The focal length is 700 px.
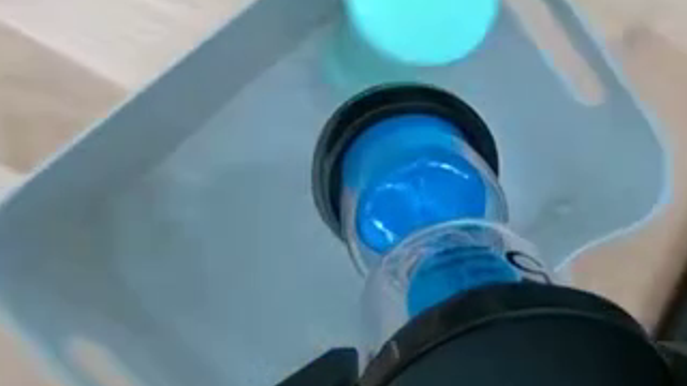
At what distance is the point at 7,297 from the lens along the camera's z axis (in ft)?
0.695

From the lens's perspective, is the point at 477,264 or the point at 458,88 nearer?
the point at 477,264

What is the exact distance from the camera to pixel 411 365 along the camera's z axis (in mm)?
83

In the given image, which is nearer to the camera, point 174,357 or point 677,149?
point 174,357

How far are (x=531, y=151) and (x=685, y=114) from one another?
85 millimetres

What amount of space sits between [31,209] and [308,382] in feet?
0.520

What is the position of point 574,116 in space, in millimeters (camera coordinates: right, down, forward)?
(100, -33, 296)

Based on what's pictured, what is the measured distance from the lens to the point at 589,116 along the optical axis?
0.943ft

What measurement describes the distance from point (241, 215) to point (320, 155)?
0.132m

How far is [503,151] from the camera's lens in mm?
303

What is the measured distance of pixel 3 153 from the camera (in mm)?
289

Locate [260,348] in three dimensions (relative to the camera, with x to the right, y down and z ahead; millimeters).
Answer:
(-34, 65, 295)

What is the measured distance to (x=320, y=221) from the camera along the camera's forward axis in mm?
299

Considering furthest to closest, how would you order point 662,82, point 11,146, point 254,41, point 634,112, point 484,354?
point 662,82, point 11,146, point 254,41, point 634,112, point 484,354

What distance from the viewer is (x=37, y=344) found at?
0.209 meters

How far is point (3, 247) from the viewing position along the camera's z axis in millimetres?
215

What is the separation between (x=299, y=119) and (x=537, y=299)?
0.223 m

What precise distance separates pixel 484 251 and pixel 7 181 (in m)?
0.237

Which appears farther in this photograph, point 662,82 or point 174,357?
point 662,82

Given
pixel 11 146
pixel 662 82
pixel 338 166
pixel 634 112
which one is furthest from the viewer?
pixel 662 82

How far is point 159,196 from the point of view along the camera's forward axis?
0.958ft

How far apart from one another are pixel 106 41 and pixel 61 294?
100mm

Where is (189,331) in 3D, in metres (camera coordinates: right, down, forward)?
(-0.061, 0.057, 0.292)
